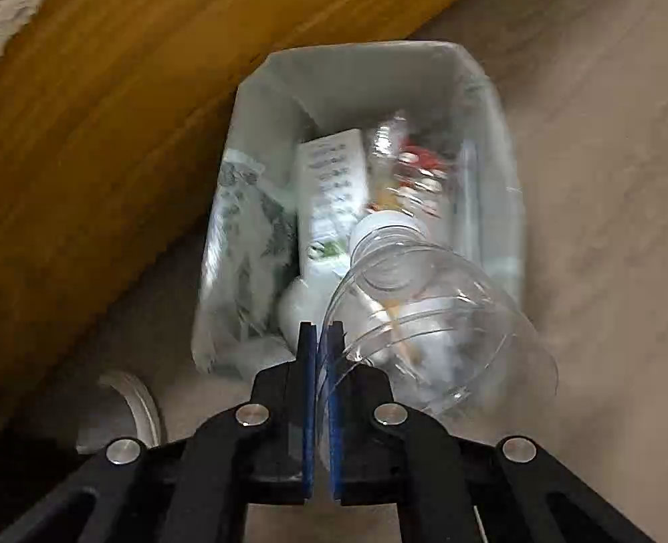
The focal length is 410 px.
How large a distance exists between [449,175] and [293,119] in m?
0.149

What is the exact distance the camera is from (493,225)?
272mm

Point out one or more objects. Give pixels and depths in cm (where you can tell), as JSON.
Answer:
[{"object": "white carton", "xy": [331, 188], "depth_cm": 37.1}, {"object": "clear plastic bottle", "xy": [425, 308]}]

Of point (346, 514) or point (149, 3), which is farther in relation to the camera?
point (346, 514)

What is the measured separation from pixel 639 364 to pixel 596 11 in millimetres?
491

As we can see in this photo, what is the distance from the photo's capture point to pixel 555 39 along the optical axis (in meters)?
0.434

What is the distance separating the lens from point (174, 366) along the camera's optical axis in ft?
1.541

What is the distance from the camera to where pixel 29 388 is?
1.433 ft

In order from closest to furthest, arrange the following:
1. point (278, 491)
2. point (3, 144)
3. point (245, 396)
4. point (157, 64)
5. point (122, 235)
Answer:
point (278, 491), point (3, 144), point (157, 64), point (122, 235), point (245, 396)

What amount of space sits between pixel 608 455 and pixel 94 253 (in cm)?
56.4

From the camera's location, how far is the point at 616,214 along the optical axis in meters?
0.382

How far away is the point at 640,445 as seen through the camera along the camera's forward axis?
1.073ft

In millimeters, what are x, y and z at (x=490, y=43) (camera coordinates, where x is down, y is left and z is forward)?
(-297, -212, 455)

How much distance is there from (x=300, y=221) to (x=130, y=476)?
32.5 centimetres

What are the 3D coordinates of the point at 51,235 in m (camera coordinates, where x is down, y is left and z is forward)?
(-0.025, 0.236, 0.284)

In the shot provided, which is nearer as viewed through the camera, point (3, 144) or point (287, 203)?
point (3, 144)

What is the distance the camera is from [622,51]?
0.405m

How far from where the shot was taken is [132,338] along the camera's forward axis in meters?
0.485
